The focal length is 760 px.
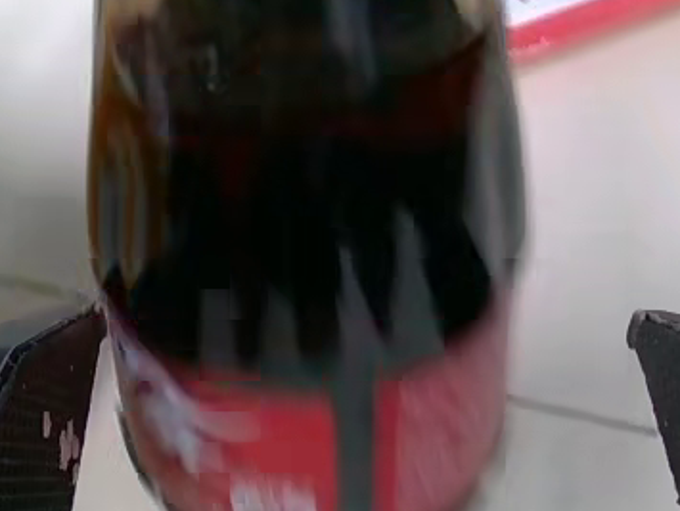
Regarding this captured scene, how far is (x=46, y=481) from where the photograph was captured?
0.075m

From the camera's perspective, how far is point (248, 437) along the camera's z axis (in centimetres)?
8.4

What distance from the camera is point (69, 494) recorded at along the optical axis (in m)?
0.081

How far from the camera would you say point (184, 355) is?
0.265 feet

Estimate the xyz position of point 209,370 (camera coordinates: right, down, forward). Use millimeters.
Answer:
(-14, 12, 80)

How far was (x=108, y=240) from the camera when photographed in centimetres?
8.4

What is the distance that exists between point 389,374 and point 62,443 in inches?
1.46

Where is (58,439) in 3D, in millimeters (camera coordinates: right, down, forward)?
(-31, 20, 79)

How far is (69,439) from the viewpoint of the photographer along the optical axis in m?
0.082

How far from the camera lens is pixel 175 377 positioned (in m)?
0.083

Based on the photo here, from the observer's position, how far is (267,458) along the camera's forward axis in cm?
8.5

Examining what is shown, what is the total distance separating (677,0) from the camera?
31.7cm

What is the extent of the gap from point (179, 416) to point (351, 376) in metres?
0.021

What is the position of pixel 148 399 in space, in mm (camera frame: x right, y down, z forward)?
(-23, 17, 87)
